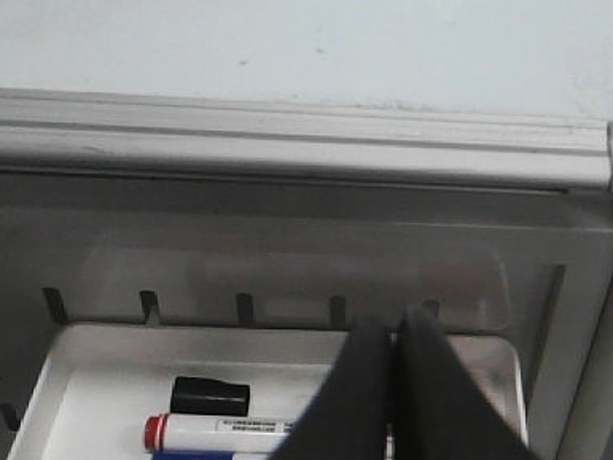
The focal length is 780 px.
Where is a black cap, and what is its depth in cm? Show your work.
Location: (212, 393)
Edge pixels: (172, 395), (249, 398)
Span in the image = sqrt((249 - 172)^2 + (398 - 395)^2) = 77 px
True span ≈ 3.2 cm
Distance from the camera = focal length * true span / span in the image = 780 * 3.2 / 77 = 32.4 cm
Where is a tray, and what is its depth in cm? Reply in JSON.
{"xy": [78, 384], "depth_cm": 33.0}
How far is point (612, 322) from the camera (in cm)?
31.9
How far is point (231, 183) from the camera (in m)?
0.263
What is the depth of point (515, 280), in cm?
33.0
